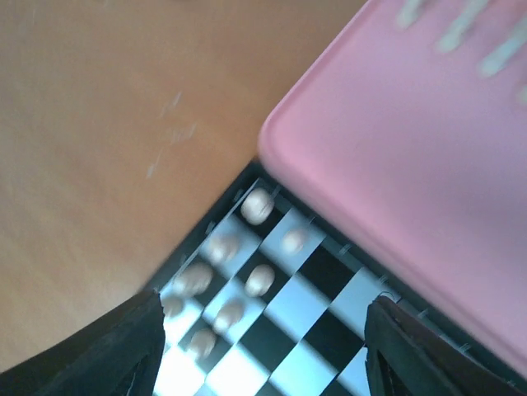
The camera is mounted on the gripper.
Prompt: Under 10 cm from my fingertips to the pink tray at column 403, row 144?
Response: no

